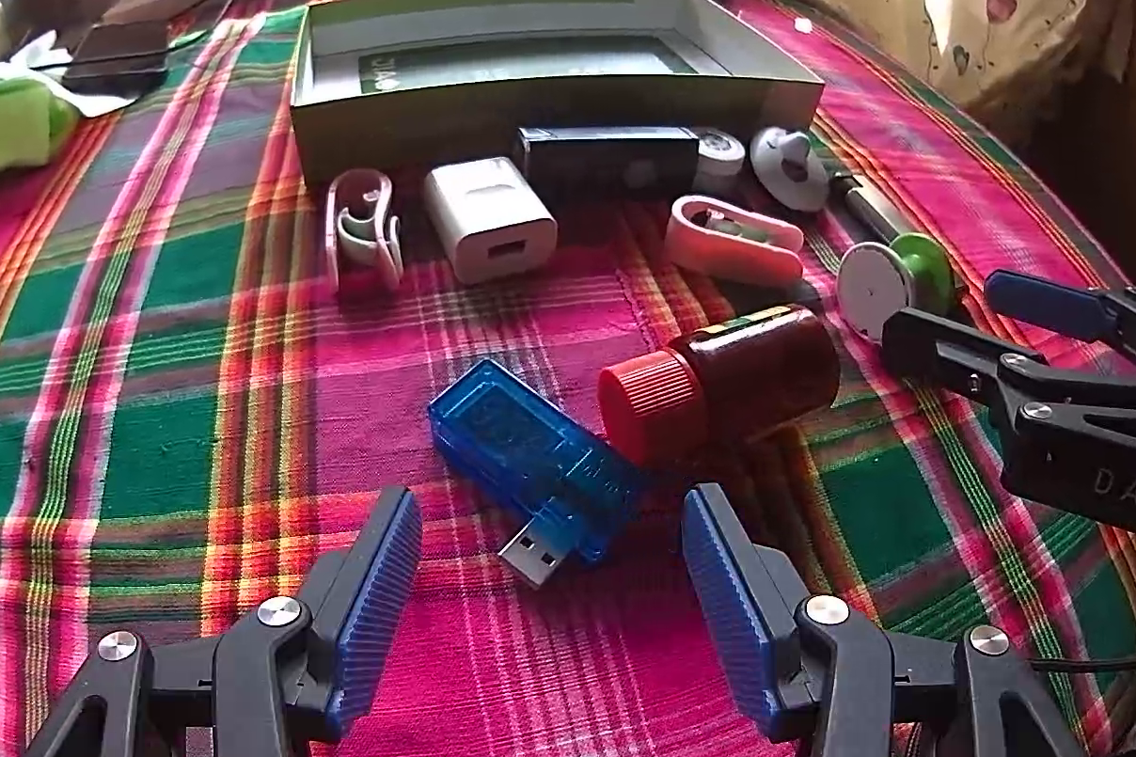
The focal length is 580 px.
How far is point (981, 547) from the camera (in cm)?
12.7
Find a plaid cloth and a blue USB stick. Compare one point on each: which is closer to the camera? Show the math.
Plaid cloth: pixel (110, 311), depth: about 16.2 cm
Blue USB stick: pixel (528, 452), depth: about 12.9 cm
Compare the depths: 12.9 < 16.2
Answer: blue USB stick
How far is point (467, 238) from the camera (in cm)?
16.5
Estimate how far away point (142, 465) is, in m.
0.128
